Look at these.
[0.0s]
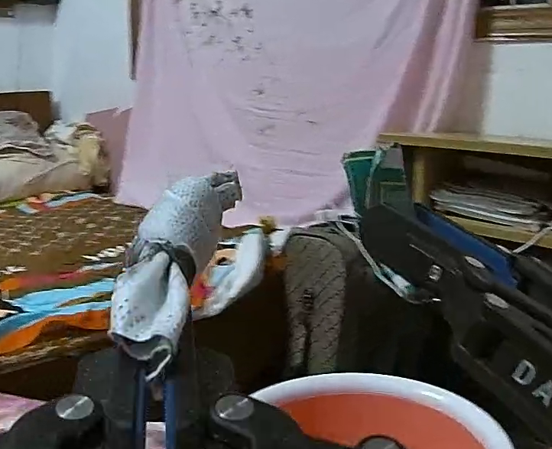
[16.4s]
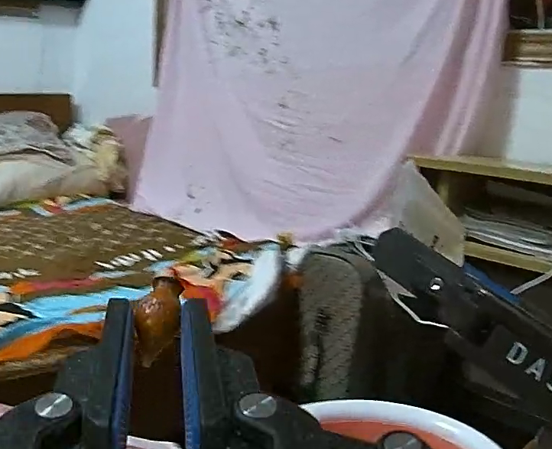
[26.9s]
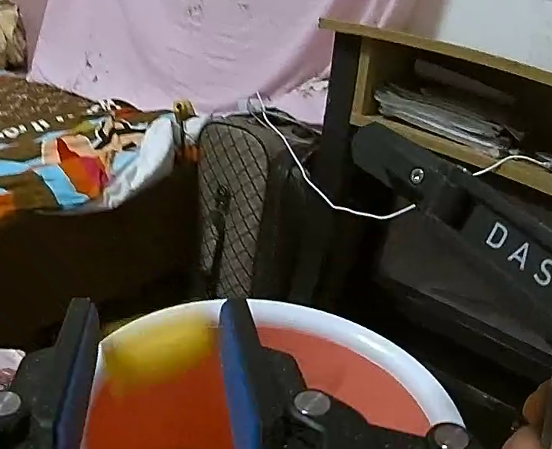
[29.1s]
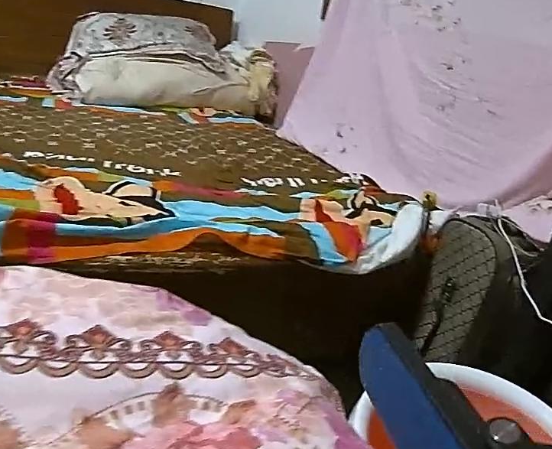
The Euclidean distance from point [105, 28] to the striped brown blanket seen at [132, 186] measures 1.40 metres.
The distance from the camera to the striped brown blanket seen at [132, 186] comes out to 0.96 metres.
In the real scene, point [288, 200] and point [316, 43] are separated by 1.15 metres, point to point.
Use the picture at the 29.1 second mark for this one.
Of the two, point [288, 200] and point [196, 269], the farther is point [288, 200].
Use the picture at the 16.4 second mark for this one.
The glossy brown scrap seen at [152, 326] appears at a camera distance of 0.12 metres.
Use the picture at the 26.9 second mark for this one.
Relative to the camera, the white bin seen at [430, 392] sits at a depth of 0.34 metres.
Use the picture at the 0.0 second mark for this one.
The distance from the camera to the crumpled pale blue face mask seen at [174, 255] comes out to 0.11 metres.
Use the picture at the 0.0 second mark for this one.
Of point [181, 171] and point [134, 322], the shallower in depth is point [134, 322].
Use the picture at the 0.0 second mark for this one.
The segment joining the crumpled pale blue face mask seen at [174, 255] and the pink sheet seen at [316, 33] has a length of 1.31 metres.
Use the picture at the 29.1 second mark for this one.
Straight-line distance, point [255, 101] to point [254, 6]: 0.68 metres.
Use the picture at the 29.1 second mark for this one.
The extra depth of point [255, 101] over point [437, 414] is 2.14 metres.
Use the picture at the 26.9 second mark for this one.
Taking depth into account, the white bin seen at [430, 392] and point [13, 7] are 2.21 metres apart.
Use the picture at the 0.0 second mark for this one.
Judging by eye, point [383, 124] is 1.15 metres from the camera.
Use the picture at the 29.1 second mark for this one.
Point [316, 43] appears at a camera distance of 1.97 metres.
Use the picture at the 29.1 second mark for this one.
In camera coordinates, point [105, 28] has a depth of 1.97 metres.
